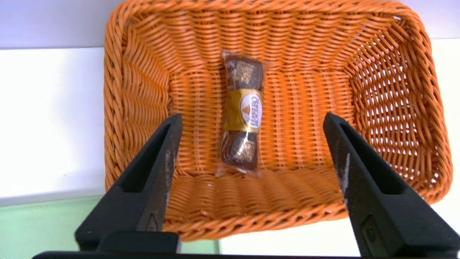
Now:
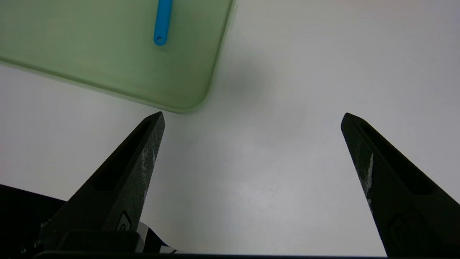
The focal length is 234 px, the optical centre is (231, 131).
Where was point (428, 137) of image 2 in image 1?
out of view
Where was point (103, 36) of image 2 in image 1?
out of view
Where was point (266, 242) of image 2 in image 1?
out of view
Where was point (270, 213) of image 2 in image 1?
out of view
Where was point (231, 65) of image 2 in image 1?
out of view
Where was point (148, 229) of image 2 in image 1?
out of view
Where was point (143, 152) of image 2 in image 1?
on the gripper
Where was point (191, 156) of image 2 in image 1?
out of view
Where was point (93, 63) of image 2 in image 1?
out of view
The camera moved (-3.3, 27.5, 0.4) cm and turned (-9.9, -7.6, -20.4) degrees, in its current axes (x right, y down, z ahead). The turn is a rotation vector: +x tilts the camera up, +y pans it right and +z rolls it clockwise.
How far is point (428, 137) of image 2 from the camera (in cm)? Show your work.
Match in image 1: out of view, so can't triangulate
Estimated depth: about 28.6 cm
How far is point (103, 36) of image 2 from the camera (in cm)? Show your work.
Match in image 1: out of view, so can't triangulate
Estimated depth: about 27.3 cm
